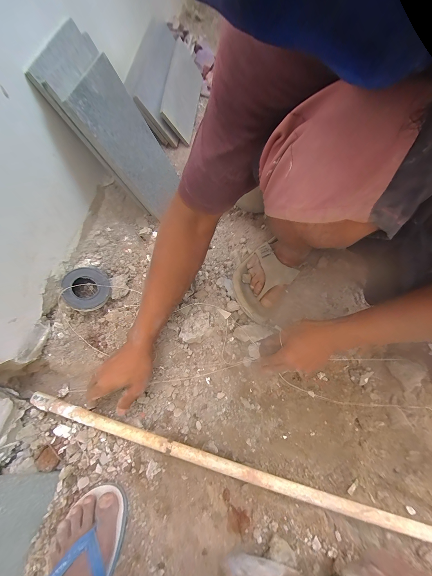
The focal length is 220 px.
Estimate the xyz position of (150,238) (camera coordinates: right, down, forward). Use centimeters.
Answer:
(-16.3, -12.2, 55.5)

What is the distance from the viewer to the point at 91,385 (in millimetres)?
383

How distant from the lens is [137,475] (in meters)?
0.384

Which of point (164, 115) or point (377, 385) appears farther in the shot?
point (164, 115)

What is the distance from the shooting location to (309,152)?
0.567 feet

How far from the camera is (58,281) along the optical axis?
44.4cm

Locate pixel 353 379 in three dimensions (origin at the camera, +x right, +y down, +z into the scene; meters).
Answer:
(0.292, 0.195, 0.449)

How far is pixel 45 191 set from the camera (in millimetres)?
456

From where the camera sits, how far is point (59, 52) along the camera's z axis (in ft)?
1.168

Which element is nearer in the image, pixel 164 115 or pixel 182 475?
pixel 182 475

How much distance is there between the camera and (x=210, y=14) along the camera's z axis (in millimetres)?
901

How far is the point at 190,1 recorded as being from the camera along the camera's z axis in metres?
0.874

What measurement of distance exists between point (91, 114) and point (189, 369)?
0.513 meters

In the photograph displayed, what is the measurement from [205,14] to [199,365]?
1283mm

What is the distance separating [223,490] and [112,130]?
695 mm

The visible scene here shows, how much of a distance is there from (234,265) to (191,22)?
1.022 meters

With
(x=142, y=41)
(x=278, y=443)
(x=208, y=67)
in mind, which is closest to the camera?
(x=278, y=443)

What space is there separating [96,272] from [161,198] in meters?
0.238

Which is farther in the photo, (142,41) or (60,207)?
(142,41)

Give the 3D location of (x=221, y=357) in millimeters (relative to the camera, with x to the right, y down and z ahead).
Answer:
(14, 151, 462)

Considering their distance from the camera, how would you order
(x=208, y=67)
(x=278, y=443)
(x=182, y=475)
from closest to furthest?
(x=182, y=475) → (x=278, y=443) → (x=208, y=67)

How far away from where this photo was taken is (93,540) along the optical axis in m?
0.328

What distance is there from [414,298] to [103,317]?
55.0 centimetres
